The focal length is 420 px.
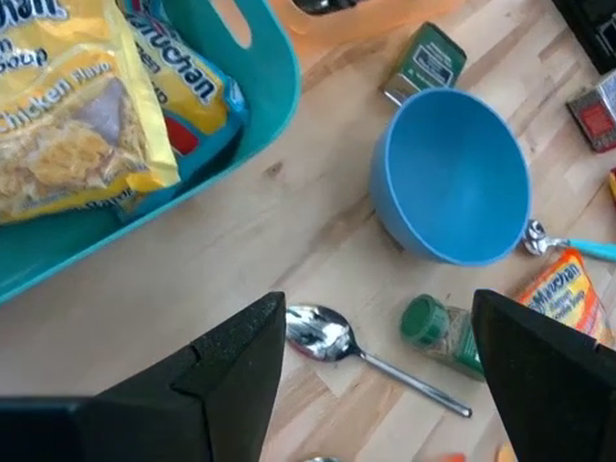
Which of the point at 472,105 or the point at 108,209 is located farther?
the point at 472,105

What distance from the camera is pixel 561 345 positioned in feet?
0.228

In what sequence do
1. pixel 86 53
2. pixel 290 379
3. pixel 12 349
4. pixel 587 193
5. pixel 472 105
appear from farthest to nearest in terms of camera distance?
pixel 587 193, pixel 472 105, pixel 290 379, pixel 12 349, pixel 86 53

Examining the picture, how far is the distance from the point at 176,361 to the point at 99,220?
252mm

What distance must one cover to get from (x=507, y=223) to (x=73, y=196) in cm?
32.4

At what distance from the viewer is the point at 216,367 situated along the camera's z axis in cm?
6.7

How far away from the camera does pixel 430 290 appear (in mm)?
379

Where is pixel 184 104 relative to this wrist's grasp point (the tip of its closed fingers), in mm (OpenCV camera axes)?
(-97, -100, 161)

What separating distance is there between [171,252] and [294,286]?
9.6 centimetres

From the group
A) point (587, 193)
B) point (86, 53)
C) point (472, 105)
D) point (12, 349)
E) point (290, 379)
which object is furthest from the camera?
point (587, 193)

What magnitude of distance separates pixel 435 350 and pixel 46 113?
1.012ft

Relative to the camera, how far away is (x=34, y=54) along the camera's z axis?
8.81 inches

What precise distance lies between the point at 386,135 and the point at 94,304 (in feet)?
0.763

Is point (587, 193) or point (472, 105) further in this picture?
point (587, 193)

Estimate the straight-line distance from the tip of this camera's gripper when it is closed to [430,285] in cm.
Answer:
29.0

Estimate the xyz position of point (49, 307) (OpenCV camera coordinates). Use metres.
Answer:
(-0.163, 0.048, 0.276)

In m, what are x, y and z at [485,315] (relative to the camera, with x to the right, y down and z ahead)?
(0.042, 0.020, 0.094)

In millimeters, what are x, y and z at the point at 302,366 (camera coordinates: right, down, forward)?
(-4, 106, 324)

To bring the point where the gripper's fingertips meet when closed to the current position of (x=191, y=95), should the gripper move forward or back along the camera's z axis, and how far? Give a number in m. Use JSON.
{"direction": "forward", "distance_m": 0.160}

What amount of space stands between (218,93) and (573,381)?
26.0cm

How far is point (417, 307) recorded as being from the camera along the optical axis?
34.7cm

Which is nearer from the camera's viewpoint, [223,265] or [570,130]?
[223,265]

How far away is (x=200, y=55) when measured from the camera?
275 mm

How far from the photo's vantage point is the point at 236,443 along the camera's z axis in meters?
0.072

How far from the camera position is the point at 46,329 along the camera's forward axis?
10.74 inches

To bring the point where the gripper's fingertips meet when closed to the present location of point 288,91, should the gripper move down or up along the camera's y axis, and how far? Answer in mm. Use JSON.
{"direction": "up", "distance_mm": 99}

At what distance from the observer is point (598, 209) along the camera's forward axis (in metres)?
0.491
